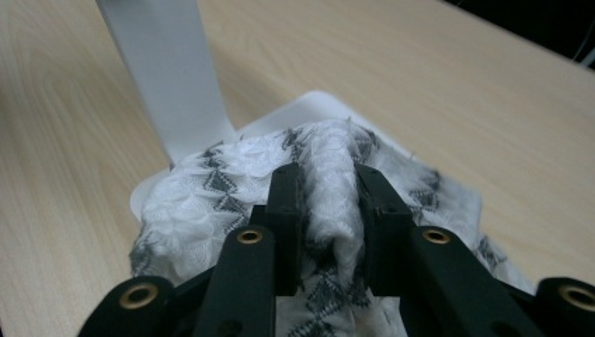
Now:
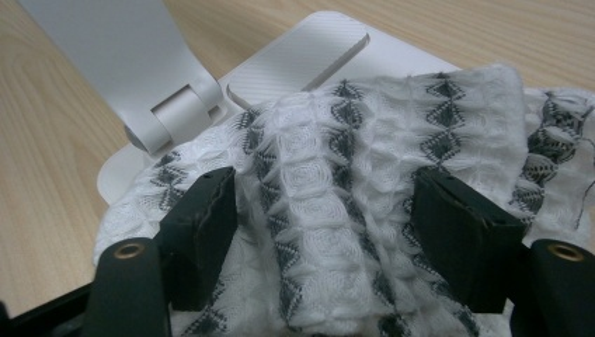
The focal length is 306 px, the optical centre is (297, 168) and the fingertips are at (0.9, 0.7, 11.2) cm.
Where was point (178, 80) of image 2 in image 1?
[216, 136]
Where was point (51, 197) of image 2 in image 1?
[77, 205]
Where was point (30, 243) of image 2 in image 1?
[56, 243]
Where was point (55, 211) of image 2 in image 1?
[81, 219]
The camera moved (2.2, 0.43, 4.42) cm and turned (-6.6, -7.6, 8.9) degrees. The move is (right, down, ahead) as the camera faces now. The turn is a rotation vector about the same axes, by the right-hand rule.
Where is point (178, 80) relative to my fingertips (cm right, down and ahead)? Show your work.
Match in image 1: (216, 136)
Lens distortion: small
Corrected for the turn = (216, 136) rotated by (6.6, 7.6, -8.9) degrees = (251, 111)
Disparity in x = 251 - 178 = 73 px
Pixels from centre = 251 - 297 = -46 px
Depth = (focal length * move right - pixels from centre * move ahead) / disparity = (306 * 2.2 - (-46) * 4.42) / 73 = (673.2 - (-203.32)) / 73 = 876.52 / 73 = 12.0 cm
Right of the camera = (x - centre x) * depth / focal length = (178 - 297) * 12.0 / 306 = -4.7 cm
Down from the camera = (y - centre y) * depth / focal length = (80 - 168) * 12.0 / 306 = -3.5 cm
From the fingertips = (right, down, depth) - fingertips = (-4.7, -3.5, 12.0) - (0.9, 0.7, 11.2) = (-5.6, -4.2, 0.8) cm
If I closed now, would that point be between the fingertips? no
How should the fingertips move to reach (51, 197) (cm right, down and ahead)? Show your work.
Match in image 1: (77, 205)
Lens distortion: small
Corrected for the turn = (77, 205) rotated by (6.6, 7.6, -8.9) degrees = (140, 196)
Disparity in x = 140 - 51 = 89 px
Pixels from centre = 140 - 297 = -157 px
Depth = (focal length * move right - pixels from centre * move ahead) / disparity = (306 * 2.2 - (-157) * 4.42) / 89 = (673.2 - (-693.94)) / 89 = 1367.14 / 89 = 15.4 cm
Right of the camera = (x - centre x) * depth / focal length = (51 - 297) * 15.4 / 306 = -12.4 cm
Down from the camera = (y - centre y) * depth / focal length = (197 - 168) * 15.4 / 306 = 1.5 cm
From the fingertips = (right, down, depth) - fingertips = (-12.4, 1.5, 15.4) - (0.9, 0.7, 11.2) = (-13.3, 0.8, 4.2) cm
If I closed now, would that point be between the fingertips? no
